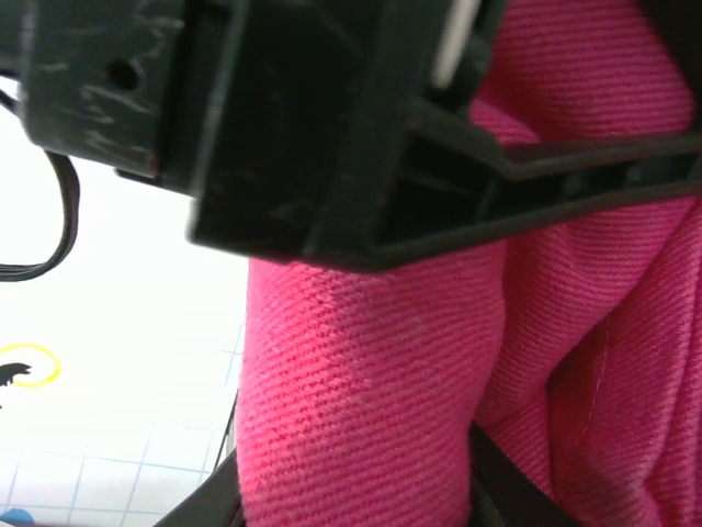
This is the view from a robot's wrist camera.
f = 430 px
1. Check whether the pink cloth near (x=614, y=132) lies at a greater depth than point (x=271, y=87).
Yes.
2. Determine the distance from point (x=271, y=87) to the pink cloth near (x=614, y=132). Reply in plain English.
The distance from point (x=271, y=87) to the pink cloth near (x=614, y=132) is 2.2 in.
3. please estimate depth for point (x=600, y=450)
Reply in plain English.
The estimated depth of point (x=600, y=450) from the camera is 3.4 in.
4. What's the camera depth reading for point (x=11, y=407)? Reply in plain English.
The camera sees point (x=11, y=407) at a depth of 23.5 in.
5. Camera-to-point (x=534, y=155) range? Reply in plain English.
The scene depth at point (x=534, y=155) is 1.9 in.
